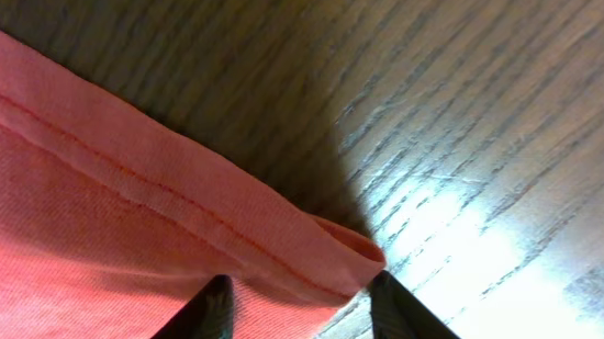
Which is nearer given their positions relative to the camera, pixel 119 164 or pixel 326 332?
pixel 119 164

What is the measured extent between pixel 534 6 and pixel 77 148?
102 millimetres

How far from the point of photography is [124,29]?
0.237 ft

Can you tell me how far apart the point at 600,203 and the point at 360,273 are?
0.065 meters

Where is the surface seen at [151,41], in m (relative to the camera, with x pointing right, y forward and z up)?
(-0.031, 0.073, 0.027)

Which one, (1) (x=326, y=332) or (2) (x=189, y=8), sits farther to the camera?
(1) (x=326, y=332)

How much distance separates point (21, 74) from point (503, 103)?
10.4cm

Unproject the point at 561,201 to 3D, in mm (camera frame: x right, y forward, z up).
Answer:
(66, 91, -8)

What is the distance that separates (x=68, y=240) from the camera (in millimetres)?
84

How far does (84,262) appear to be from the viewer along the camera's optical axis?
8.7 centimetres

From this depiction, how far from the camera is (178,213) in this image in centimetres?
8.3

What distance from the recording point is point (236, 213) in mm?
83

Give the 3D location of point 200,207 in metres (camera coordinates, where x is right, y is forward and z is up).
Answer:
(-0.024, 0.083, -0.009)

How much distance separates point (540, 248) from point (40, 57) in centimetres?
12.9

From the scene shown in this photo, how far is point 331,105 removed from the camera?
0.261ft

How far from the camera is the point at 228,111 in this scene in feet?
0.260

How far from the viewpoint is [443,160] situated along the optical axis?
0.085 meters

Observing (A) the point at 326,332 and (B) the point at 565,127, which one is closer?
(B) the point at 565,127

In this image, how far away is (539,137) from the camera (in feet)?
0.275
